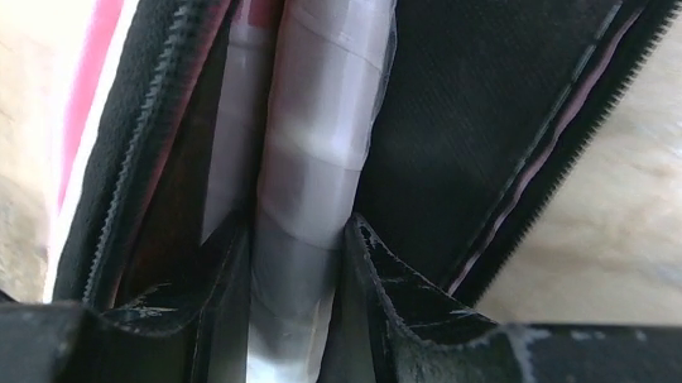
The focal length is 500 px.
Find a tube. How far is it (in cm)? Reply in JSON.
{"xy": [334, 46], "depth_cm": 11.1}
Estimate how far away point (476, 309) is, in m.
0.142
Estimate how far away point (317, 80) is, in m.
0.114
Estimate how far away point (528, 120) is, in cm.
11.9
